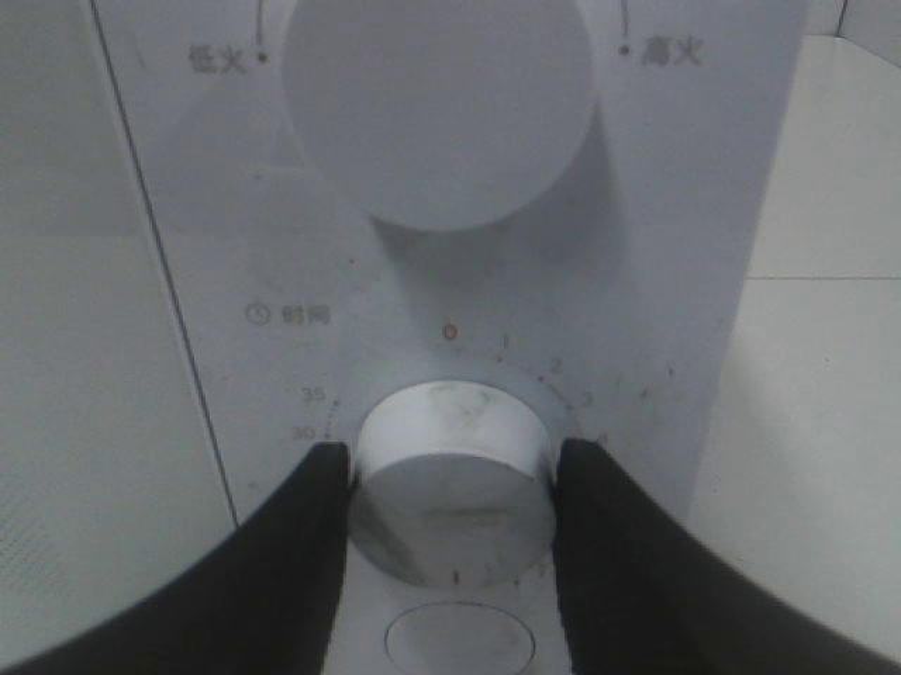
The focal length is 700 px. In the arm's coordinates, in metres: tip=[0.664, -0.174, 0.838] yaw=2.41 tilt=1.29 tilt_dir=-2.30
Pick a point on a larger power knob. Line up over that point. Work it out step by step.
Larger power knob: pixel (439, 106)
Going straight down, the gripper lands at: (451, 492)
Gap right in the picture ≈ -0.001 m
Gap up in the picture ≈ 0.004 m
Picture right, in the arm's axes = (cos(yaw), sin(yaw)) = (cos(2.41), sin(2.41)) = (-0.744, 0.668)
Picture up, in the arm's axes = (-sin(yaw), cos(yaw)) = (-0.668, -0.744)
Move = gap right · picture right + gap up · picture up = -0.001 · (-0.744, 0.668) + 0.004 · (-0.668, -0.744) = (-0.002, -0.004) m
Target = tip + move = (0.664, -0.174) + (-0.002, -0.004) = (0.662, -0.178) m
Distance to move = √((-0.002)² + (-0.004)²) = 0.004 m
Lined up before moving (within 0.02 m)? 0.004 < 0.02, so yes
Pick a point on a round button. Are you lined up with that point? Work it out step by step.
Round button: pixel (458, 646)
Going straight down, the gripper lands at: (451, 492)
Gap right in the picture ≈ 0.003 m
Gap up in the picture ≈ 0.009 m (measured parallel to the ground, though from here the point appears below the landing spot)
Picture right, in the arm's axes = (cos(yaw), sin(yaw)) = (cos(2.41), sin(2.41)) = (-0.744, 0.668)
Picture up, in the arm's axes = (-sin(yaw), cos(yaw)) = (-0.668, -0.744)
Move = gap right · picture right + gap up · picture up = 0.003 · (-0.744, 0.668) + 0.009 · (-0.668, -0.744) = (-0.008, -0.005) m
Target = tip + move = (0.664, -0.174) + (-0.008, -0.005) = (0.656, -0.179) m
Distance to move = √((-0.008)² + (-0.005)²) = 0.009 m
Lined up (within 0.02 m)? 0.009 < 0.02, so yes
